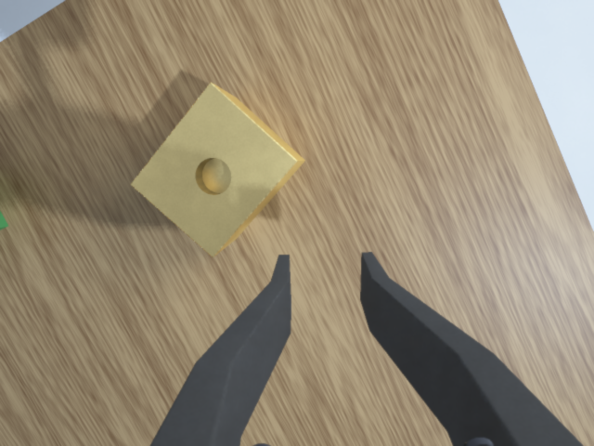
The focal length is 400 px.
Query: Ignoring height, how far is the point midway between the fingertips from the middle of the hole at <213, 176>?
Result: 0.067 meters
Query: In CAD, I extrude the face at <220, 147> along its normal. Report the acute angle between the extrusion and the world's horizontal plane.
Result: 90 degrees
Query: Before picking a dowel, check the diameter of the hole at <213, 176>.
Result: 0.017 meters
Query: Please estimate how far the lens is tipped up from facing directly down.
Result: 11 degrees
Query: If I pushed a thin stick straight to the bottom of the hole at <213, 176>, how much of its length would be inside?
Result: 0.010 meters
